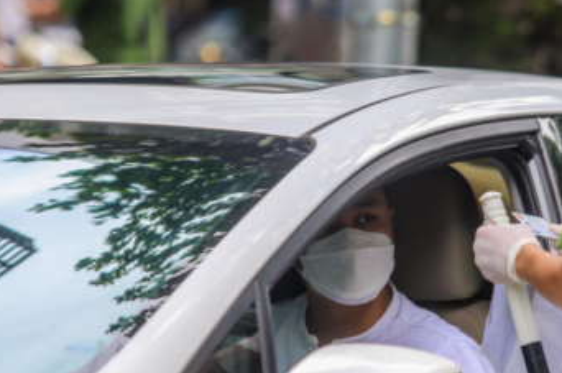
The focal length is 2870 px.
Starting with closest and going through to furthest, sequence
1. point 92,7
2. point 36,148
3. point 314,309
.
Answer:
1. point 36,148
2. point 314,309
3. point 92,7

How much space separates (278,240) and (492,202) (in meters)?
0.59

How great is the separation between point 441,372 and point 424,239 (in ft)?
7.49

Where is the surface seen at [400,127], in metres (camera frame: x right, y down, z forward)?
(0.22, -0.11, 5.29)

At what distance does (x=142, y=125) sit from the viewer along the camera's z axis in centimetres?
531

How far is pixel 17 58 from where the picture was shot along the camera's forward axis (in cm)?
1702

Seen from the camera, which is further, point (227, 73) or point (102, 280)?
point (227, 73)

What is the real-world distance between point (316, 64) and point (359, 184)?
1.87m

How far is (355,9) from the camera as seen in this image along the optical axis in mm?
13654

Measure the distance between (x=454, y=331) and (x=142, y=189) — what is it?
4.66ft

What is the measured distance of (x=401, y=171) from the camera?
5.25 metres

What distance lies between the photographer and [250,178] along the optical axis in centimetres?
487

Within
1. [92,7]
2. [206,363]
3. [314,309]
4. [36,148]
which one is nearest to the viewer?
[206,363]

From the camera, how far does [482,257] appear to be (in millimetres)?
4977

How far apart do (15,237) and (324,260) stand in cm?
126

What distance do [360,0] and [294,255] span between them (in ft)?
29.4

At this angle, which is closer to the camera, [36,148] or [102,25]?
[36,148]

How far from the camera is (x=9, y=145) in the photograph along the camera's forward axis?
527 centimetres

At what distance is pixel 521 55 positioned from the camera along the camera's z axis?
1817 cm

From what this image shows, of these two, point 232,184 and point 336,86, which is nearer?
point 232,184

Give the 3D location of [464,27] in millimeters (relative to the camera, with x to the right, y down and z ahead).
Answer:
(1154, -1004, 18097)

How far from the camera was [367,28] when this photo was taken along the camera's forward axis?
13.6 metres

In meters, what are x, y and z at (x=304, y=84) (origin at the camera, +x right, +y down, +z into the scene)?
(0.05, -0.21, 5.85)
